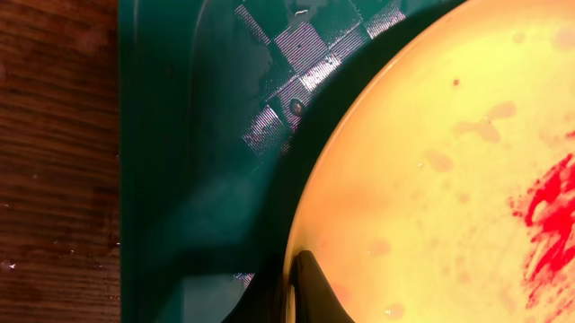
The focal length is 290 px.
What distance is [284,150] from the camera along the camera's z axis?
93 millimetres

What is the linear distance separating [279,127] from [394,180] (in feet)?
0.150

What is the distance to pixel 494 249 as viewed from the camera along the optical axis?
121 mm

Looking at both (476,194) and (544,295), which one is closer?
(476,194)

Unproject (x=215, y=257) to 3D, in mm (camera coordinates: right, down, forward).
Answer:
(-25, 32, 98)

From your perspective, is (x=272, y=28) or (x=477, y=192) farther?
(x=477, y=192)

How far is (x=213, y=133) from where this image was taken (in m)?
0.087

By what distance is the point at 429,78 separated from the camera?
3.86 inches

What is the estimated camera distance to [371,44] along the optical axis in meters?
0.092

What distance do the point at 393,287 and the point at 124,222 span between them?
3.88 inches

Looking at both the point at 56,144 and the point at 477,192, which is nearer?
the point at 56,144

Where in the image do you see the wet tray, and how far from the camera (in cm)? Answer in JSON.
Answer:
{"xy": [180, 135], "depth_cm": 8.6}

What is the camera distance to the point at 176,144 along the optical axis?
0.086 metres

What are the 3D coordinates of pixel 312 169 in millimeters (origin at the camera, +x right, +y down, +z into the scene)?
(7, 2, 96)

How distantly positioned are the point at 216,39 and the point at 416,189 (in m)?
0.084

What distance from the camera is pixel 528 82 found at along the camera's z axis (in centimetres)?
10.6

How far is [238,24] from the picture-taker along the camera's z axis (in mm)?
82

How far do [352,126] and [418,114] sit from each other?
0.082 feet
